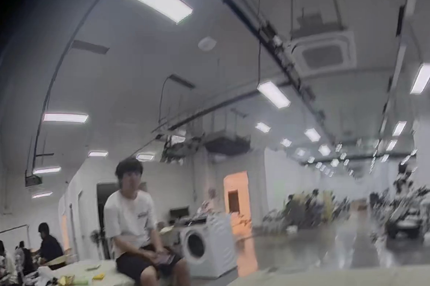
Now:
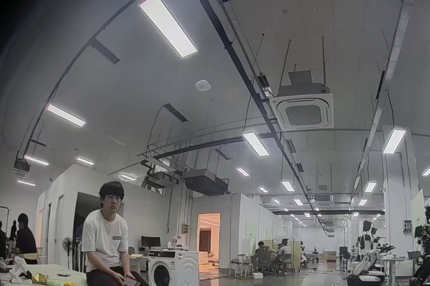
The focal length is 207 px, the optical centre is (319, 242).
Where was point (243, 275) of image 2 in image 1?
[277, 231]
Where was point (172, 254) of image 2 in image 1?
[204, 221]
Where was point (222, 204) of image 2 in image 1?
[246, 162]
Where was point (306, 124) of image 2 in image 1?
[327, 65]
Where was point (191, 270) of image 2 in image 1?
[225, 233]
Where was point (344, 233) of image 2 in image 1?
[373, 178]
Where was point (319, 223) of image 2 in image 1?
[348, 170]
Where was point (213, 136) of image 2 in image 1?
[227, 95]
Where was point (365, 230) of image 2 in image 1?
[400, 174]
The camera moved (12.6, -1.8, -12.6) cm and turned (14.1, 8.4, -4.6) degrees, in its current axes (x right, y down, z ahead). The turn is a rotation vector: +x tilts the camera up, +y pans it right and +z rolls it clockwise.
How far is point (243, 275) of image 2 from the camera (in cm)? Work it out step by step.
In image 1: (277, 231)
Lens distortion: small
Corrected for the turn = (277, 231) rotated by (-14.1, -8.4, 4.6) degrees = (242, 278)
Parallax in y = 278 - 275 = 3 px, too small to triangulate
Estimated depth ≈ 673.7 cm
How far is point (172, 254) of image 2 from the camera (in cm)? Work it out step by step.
In image 1: (204, 221)
Lens distortion: too large to triangulate
Estimated depth ≈ 232.7 cm
